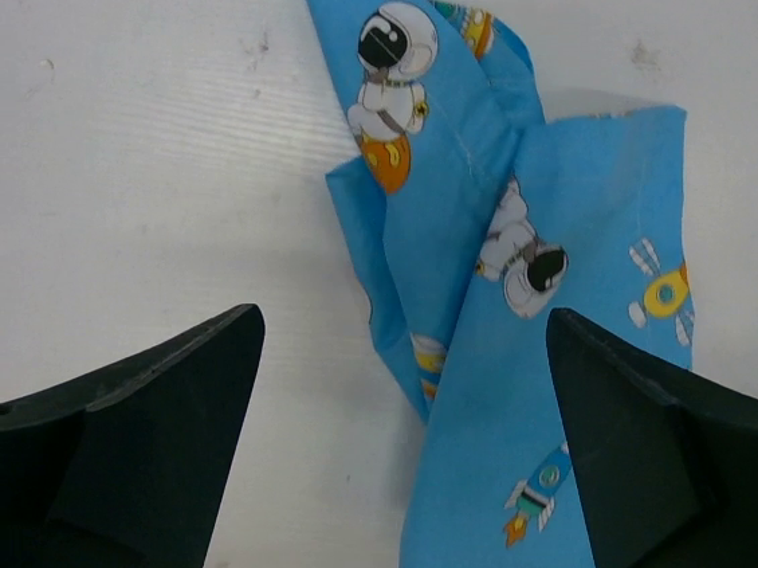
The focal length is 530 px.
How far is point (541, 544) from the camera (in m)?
0.262
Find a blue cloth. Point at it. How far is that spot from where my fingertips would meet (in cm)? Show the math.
Where the fingertips would meet: at (404, 318), depth ≈ 14.9 cm
Blue cloth: at (487, 215), depth ≈ 25.1 cm
Forward = object depth − fingertip depth = 25.1 − 14.9 = 10.2 cm
Right of the fingertips ≈ 3.6 cm
Down from the fingertips ≈ -3.7 cm
Distance = √(forward² + right² + down²) = √(10.2² + 3.6² + (-3.7)²) = 11.4 cm
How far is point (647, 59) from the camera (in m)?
0.271
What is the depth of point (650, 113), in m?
0.275
